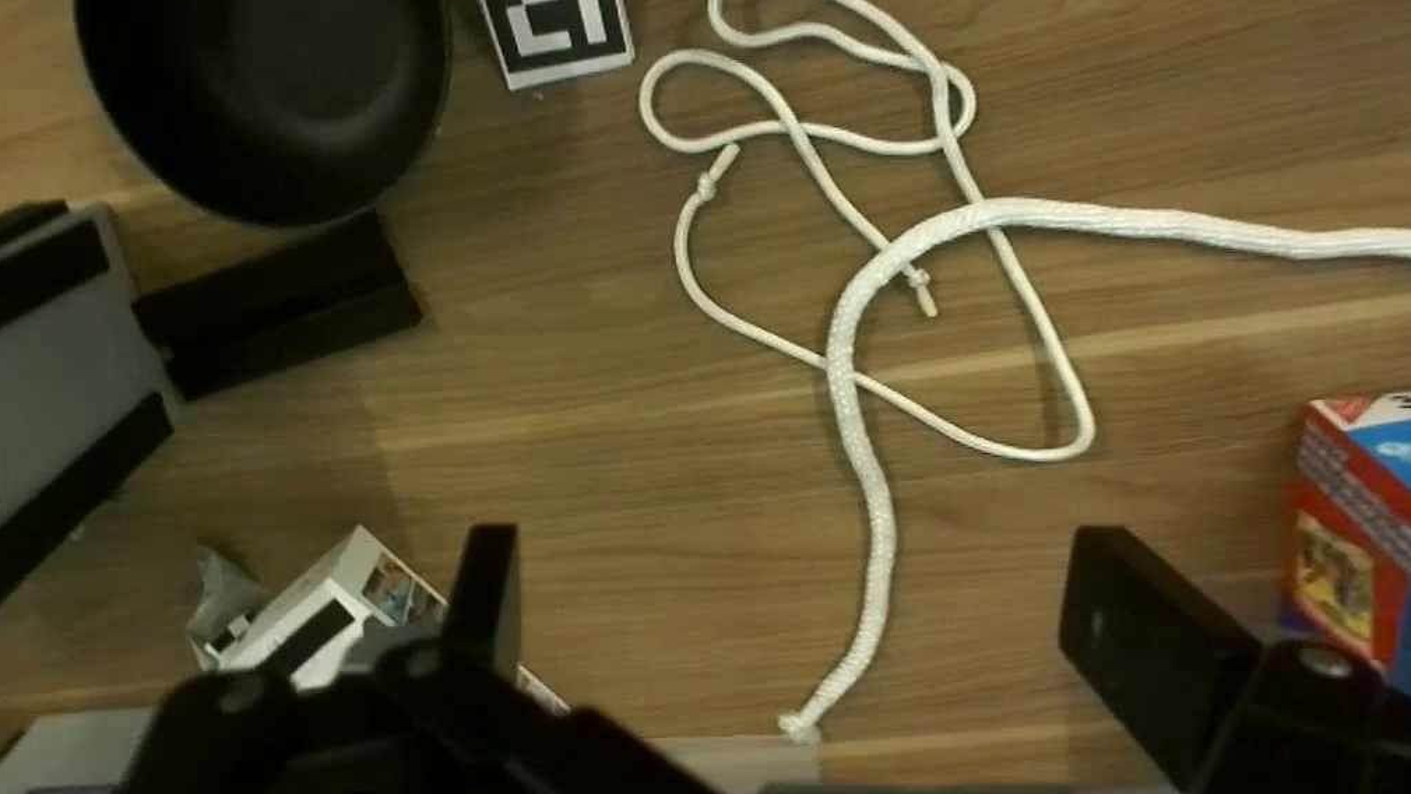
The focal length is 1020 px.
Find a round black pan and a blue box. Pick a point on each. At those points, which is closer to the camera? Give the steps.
Round black pan: pixel (266, 63), depth ≈ 52.9 cm
Blue box: pixel (1401, 540), depth ≈ 47.7 cm
Compare the depths: 47.7 < 52.9
Closer: blue box
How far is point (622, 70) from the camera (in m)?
0.513
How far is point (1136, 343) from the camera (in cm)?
54.5
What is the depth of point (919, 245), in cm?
52.6
